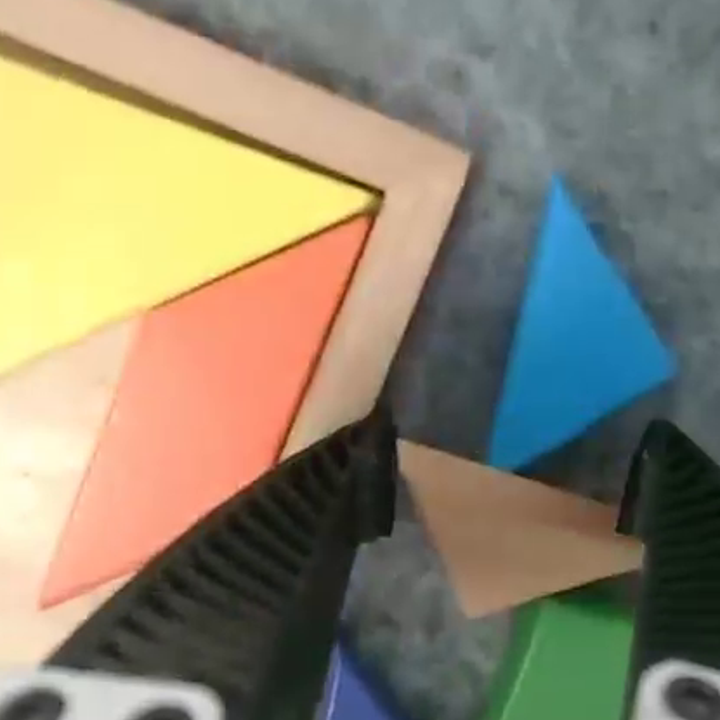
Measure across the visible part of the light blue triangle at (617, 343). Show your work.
Real size ≈ 2.4 cm
Endpoints: (519, 320), (672, 357)
Apparent size = √((672 - 519)² + (357 - 320)²) = 157 px
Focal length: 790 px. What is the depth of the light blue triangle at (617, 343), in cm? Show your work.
Depth = focal length · real size / apparent size = 790 · 2.4 / 157 = 12.1 cm
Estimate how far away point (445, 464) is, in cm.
11.3
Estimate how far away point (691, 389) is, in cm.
12.8
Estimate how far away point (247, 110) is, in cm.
11.0
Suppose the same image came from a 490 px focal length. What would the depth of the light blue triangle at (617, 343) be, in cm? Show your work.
Depth = focal length · real size / apparent size = 490 · 2.4 / 157 = 7.5 cm
